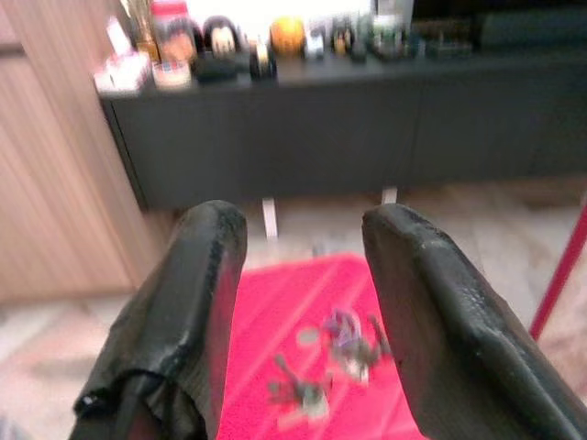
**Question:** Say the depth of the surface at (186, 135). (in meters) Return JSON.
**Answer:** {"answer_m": 0.968}

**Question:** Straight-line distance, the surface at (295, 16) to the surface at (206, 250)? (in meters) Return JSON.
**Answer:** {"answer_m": 1.224}

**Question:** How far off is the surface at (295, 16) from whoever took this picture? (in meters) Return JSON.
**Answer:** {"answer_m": 1.133}

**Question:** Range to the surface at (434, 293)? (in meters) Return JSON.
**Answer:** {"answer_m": 0.063}

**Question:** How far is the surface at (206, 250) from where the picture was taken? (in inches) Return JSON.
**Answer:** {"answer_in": 2.8}

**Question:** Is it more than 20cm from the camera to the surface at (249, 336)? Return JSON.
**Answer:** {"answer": true}

